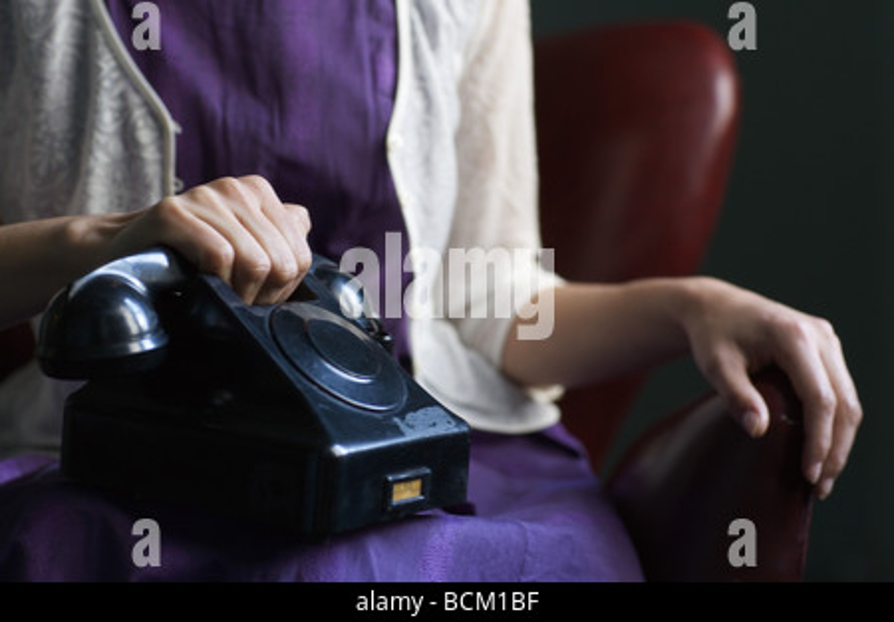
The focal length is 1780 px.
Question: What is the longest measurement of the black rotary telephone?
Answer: I'd put the black rotary telephone at 22 cm.

